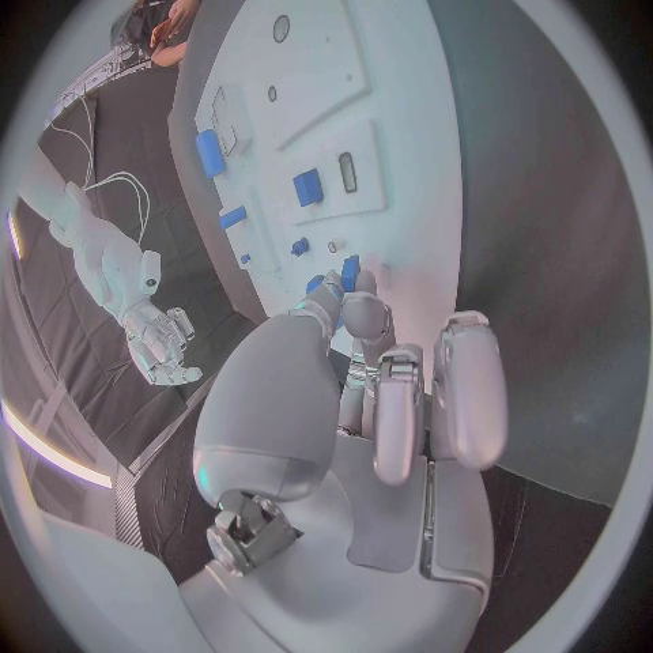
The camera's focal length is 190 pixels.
The surface at (177, 419) nearer to the lens than the surface at (267, 265)? (Y/N) N
How far is the surface at (291, 215) from where the picture was taken? (in cm) A rough figure will do. 18cm
Estimate the camera's range to the surface at (411, 227). (in cm) A rough figure will do. 11cm
Find the depth of the surface at (378, 236). (in cm) A rough figure will do. 13cm
How far is the surface at (378, 236) to the surface at (412, 207)? (in cm) A rough figure will do. 3cm
Between the surface at (411, 227) and the surface at (355, 154), what's the distance? (in cm) A rough figure will do. 6cm
I'd like the distance from the camera to the surface at (355, 154). (in cm) A rough figure will do. 10cm
